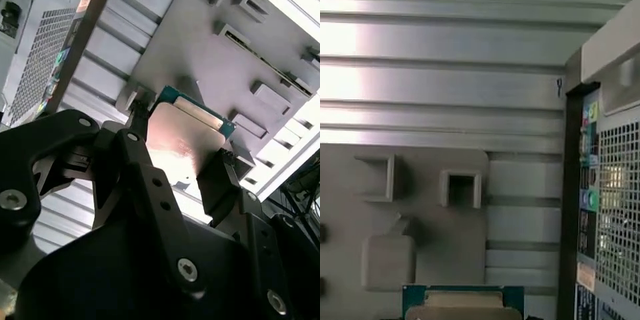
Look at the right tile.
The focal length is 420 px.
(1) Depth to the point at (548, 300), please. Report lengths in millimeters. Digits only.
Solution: 376
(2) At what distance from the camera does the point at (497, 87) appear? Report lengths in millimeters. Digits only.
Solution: 379
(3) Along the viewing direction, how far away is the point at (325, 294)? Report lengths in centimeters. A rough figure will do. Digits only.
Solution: 35
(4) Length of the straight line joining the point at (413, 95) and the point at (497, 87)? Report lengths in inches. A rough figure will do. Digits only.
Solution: 3
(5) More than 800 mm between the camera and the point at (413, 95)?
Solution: No
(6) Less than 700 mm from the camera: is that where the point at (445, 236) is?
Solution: Yes
